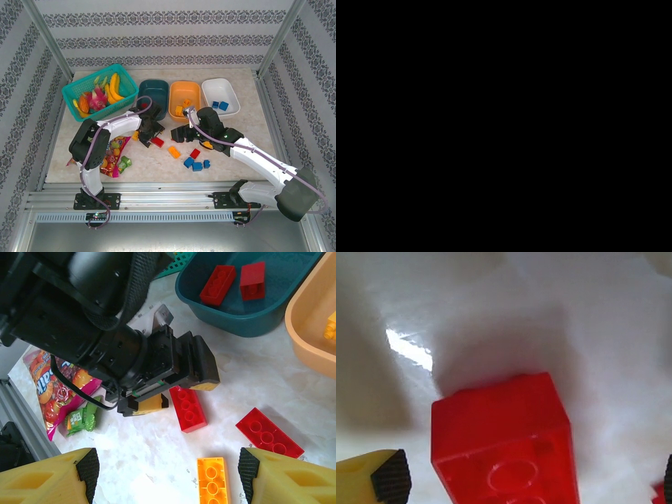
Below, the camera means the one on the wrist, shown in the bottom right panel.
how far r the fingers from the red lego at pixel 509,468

0.4 in

